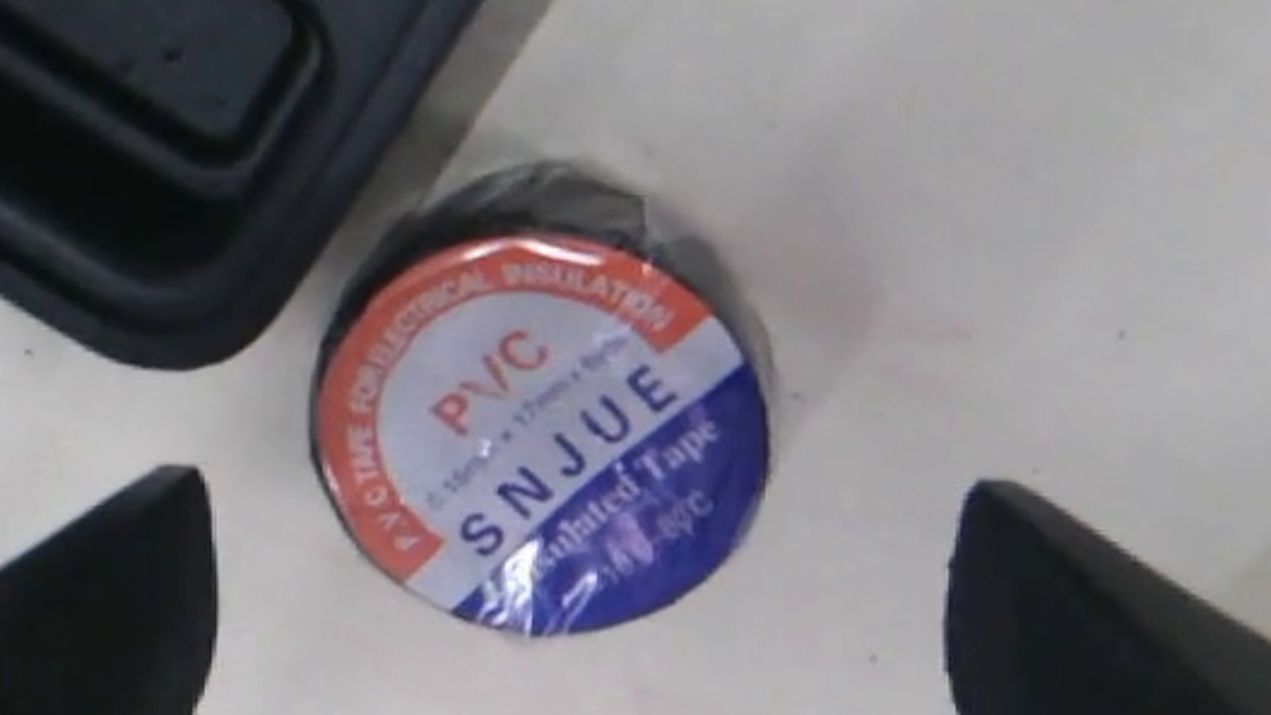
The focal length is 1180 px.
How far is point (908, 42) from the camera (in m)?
0.132
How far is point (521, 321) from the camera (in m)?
0.130
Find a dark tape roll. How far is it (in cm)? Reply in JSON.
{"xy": [545, 432], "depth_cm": 13.5}
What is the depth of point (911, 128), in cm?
13.6
